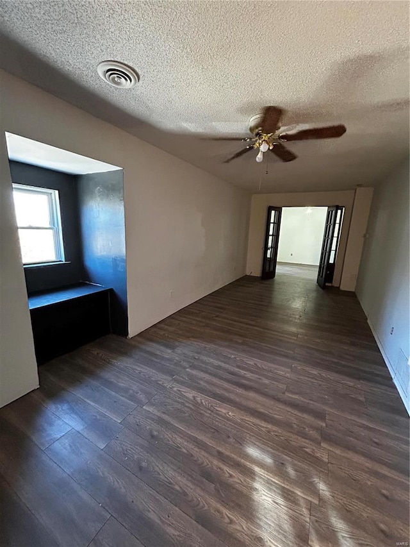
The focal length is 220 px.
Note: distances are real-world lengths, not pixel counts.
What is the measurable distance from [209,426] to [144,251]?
81.1 inches

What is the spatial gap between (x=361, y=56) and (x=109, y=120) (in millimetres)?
2082

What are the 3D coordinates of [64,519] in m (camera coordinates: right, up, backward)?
(-0.70, -1.22, -1.09)

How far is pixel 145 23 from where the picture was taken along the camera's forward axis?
1104 millimetres

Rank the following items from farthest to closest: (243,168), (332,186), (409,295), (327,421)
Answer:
1. (332,186)
2. (243,168)
3. (409,295)
4. (327,421)

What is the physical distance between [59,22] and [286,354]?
10.4 ft

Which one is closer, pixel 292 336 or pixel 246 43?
pixel 246 43

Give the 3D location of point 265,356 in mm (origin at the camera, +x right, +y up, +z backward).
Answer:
(704, -961, -2535)

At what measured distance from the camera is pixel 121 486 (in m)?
1.23

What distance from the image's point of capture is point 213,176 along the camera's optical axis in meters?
4.18

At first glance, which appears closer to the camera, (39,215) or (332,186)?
(39,215)

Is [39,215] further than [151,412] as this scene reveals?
Yes

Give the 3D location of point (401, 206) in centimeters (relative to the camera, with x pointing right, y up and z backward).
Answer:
(255, 86, -282)

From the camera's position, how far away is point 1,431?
5.02 feet

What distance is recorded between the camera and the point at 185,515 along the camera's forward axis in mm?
1119

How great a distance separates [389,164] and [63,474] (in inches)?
191

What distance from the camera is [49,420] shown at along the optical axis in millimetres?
1625

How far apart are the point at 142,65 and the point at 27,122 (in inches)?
39.1

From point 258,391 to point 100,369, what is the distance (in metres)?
1.57

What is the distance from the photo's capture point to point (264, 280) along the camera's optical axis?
6.14 m

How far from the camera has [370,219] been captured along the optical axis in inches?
186

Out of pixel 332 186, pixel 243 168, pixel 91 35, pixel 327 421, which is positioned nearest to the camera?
pixel 91 35

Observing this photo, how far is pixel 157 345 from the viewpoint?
8.83ft
